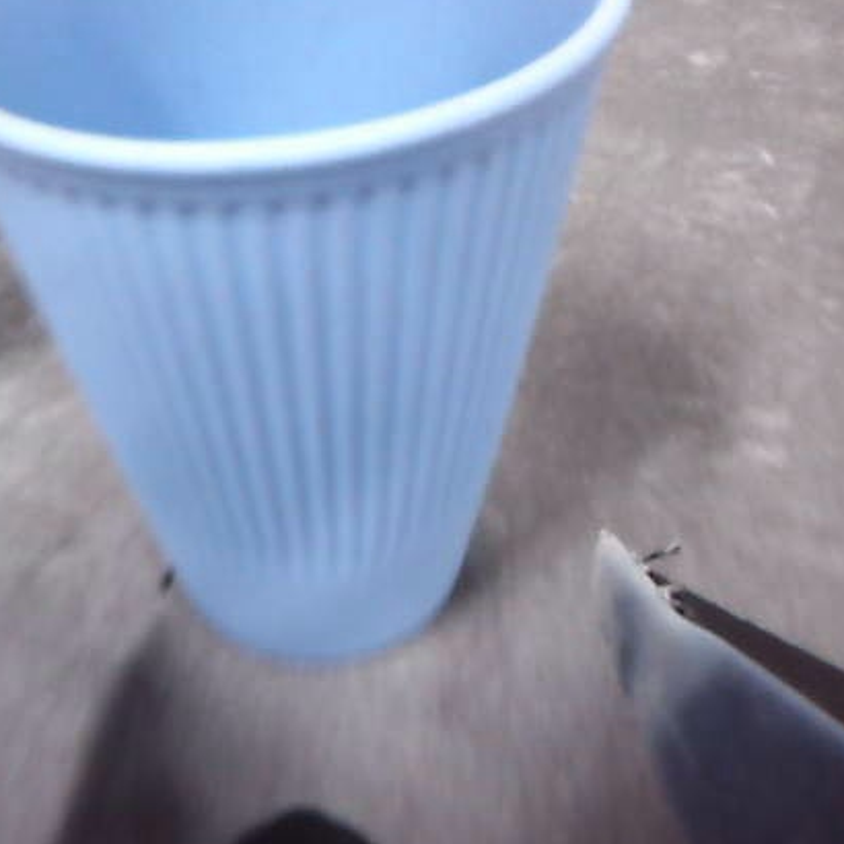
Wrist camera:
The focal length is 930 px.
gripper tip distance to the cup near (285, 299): 55 mm
